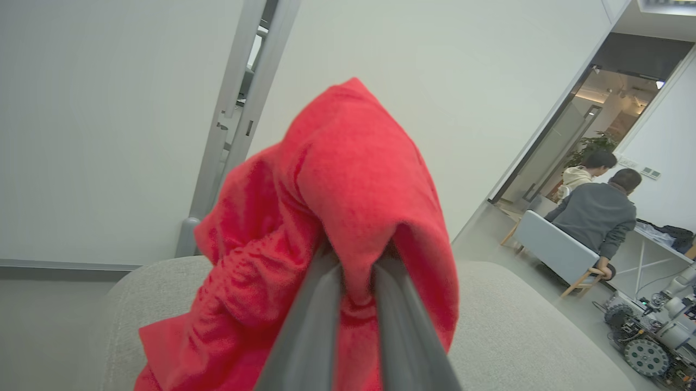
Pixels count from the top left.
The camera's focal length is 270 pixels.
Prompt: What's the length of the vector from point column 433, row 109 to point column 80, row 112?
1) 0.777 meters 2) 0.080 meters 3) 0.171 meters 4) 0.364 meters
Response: 1) 0.777 meters

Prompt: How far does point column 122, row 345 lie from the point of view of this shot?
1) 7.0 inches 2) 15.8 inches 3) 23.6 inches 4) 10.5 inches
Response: 4) 10.5 inches

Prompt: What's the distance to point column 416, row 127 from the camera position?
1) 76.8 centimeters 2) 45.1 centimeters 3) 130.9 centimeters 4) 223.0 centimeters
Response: 1) 76.8 centimeters

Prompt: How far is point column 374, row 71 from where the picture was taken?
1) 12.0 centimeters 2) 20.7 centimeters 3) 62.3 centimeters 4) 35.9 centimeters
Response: 3) 62.3 centimeters

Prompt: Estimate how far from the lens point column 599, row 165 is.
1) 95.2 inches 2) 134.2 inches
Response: 1) 95.2 inches

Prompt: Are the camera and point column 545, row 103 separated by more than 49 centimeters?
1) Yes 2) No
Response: 1) Yes

